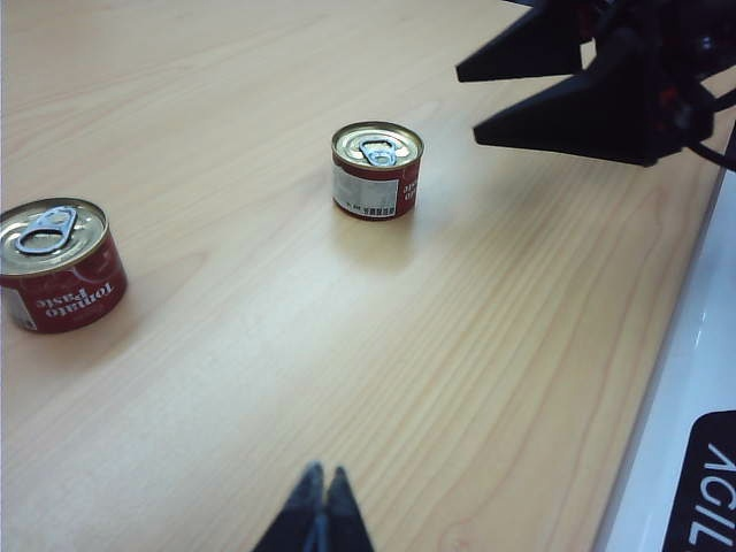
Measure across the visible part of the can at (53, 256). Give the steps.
Physical span: about 6.5 cm
Edge pixels: (35, 202), (76, 326)
Span in pixels = sqrt((76 - 35)^2 + (326 - 202)^2) = 131 px
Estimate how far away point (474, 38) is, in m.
0.556
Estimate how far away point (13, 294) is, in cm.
22.2
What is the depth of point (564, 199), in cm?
33.8
